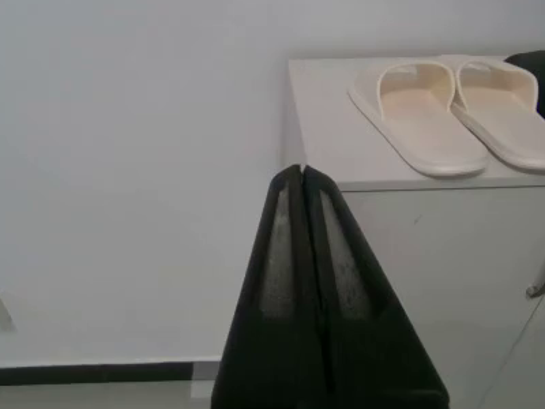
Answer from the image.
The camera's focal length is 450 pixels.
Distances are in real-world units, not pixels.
the spot at pixel 339,143 ↔ the spot at pixel 26,297 distance: 623 mm.
the spot at pixel 176,355 compared to the spot at pixel 367,197, nearer: The spot at pixel 367,197.
which farther the spot at pixel 454,72 or the spot at pixel 26,297: The spot at pixel 26,297.
the spot at pixel 339,143 camera depth: 349 mm.
further back: the spot at pixel 74,94 or the spot at pixel 465,331: The spot at pixel 74,94.
